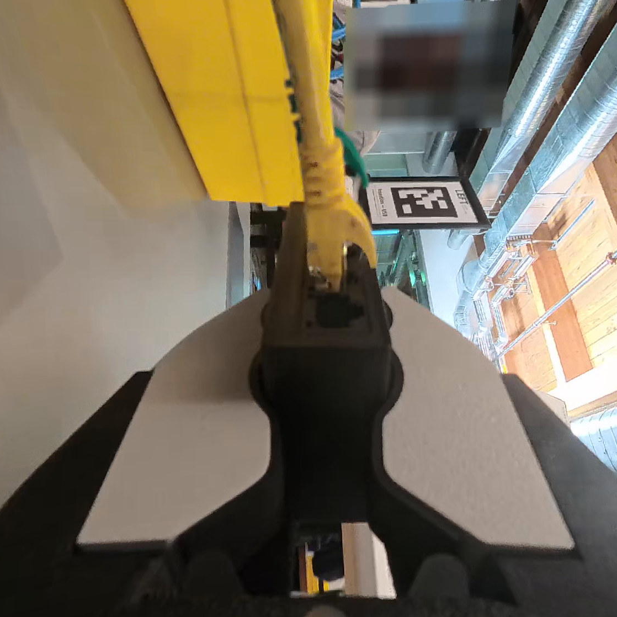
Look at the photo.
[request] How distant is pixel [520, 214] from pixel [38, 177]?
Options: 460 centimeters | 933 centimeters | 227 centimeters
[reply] 460 centimeters
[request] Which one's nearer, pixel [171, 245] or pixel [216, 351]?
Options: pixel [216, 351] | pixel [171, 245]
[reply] pixel [216, 351]
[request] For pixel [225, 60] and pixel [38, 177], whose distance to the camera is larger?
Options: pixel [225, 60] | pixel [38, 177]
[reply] pixel [225, 60]
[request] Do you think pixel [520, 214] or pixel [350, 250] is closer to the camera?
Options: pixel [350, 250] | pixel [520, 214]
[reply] pixel [350, 250]
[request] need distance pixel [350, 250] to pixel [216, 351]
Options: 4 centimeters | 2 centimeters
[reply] 4 centimeters
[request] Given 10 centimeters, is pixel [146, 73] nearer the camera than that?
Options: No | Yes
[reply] No
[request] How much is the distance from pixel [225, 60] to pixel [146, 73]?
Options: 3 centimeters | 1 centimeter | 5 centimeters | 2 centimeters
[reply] 5 centimeters
